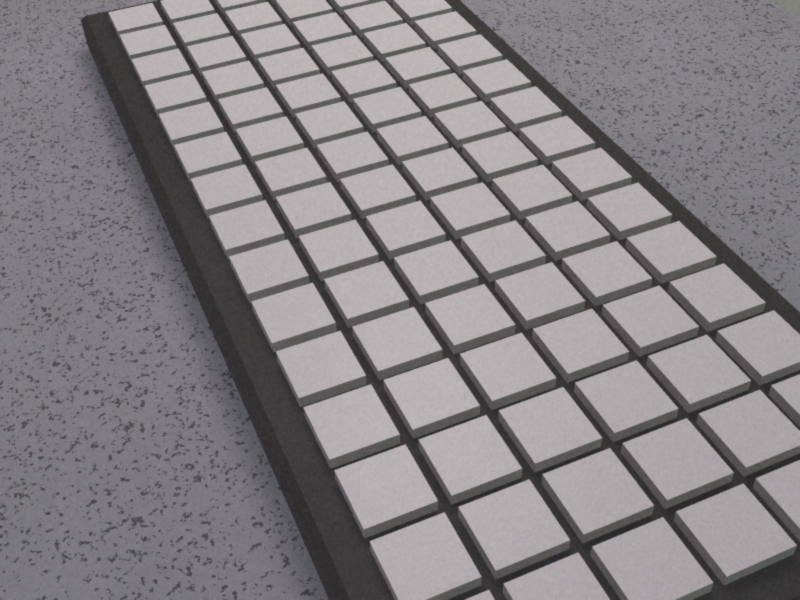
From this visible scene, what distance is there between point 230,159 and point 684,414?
0.148 metres

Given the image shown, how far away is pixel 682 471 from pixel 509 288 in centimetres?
6.4

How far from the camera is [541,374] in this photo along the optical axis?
227 mm

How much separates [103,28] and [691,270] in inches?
8.96

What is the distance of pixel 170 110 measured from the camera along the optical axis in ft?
1.041

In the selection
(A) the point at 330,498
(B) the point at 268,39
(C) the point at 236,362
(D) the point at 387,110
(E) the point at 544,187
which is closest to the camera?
(A) the point at 330,498

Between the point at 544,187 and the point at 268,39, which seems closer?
the point at 544,187

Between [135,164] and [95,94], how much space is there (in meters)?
0.049

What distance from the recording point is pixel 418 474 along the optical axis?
207 millimetres

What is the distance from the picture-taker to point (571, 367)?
0.228 meters

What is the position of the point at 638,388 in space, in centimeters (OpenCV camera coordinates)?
(5.2, 1.9, 22.3)

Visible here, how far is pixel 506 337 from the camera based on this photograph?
0.787 ft

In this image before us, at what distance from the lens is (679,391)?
221 mm

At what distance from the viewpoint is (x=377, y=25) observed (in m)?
0.351

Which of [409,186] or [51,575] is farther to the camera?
[409,186]

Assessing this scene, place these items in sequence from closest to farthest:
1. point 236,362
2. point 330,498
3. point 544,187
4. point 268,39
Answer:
point 330,498 < point 236,362 < point 544,187 < point 268,39

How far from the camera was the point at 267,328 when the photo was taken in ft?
0.790

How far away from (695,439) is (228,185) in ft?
0.475

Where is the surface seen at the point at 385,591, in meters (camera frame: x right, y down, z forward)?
(-0.003, 0.055, 0.191)

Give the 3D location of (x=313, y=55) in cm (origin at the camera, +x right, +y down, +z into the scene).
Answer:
(-2.9, -8.3, 34.3)

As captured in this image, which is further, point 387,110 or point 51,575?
point 387,110

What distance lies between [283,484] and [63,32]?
248 mm

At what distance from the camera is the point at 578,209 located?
0.270 meters
